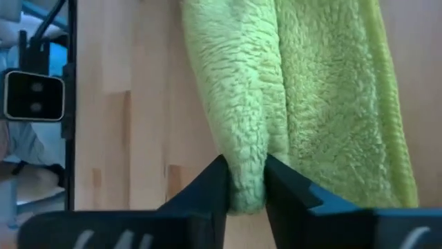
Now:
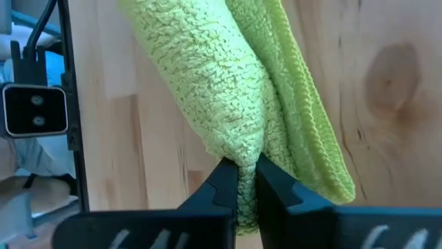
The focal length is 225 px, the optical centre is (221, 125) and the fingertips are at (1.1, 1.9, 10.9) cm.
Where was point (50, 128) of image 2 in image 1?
[45, 115]
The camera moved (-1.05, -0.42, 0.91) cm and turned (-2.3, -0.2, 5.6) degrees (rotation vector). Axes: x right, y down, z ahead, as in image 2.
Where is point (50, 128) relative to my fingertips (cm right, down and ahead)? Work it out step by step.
In image 1: (45, 115)
Lens distortion: small
Without the rotation = (45, 115) rotated by (2.3, 0.2, -5.6) degrees = (46, 123)
Parallax in y = 123 − 128 = -5 px, too small to triangulate
Estimated depth ≈ 20.2 cm
Right of the camera ≈ -15.6 cm
Down from the camera ≈ 0.3 cm
Offset = (right, down, depth) − fingertips = (-15.6, 0.3, 20.2) − (1.1, 1.9, 10.9) = (-16.7, -1.6, 9.3) cm
Would closing now pinch that exact spot? no
